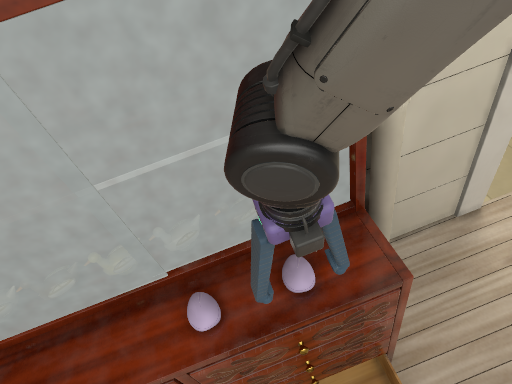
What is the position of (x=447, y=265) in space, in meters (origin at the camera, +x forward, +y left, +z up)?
(1.378, -0.778, -0.298)

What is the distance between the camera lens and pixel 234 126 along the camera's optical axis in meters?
0.246

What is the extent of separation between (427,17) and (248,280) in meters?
0.699

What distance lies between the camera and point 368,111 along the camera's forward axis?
0.186 meters

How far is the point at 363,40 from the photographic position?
5.91 inches

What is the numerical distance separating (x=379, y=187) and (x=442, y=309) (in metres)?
0.578

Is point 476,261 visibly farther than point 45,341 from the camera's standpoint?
Yes

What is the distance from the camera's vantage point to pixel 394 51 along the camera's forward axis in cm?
15.2

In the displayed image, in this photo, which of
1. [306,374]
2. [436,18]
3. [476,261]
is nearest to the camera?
[436,18]

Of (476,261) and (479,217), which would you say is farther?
(479,217)

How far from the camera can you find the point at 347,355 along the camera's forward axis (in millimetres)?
923

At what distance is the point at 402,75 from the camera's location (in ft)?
0.534

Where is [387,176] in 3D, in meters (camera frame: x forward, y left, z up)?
(1.040, -0.403, 0.047)

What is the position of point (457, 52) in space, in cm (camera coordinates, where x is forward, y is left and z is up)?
(15.1, -9.0, 6.2)

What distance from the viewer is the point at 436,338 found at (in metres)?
1.212

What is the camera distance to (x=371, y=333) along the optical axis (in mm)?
842

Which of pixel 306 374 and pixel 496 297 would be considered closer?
pixel 306 374

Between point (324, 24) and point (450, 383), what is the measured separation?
133.8 centimetres

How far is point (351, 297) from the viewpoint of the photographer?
2.291 feet

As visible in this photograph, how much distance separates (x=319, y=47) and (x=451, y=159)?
4.170 ft

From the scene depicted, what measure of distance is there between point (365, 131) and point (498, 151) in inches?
52.96

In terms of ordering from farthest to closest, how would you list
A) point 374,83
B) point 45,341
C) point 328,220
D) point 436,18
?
point 45,341, point 328,220, point 374,83, point 436,18

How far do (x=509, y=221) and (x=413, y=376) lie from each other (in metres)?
0.795
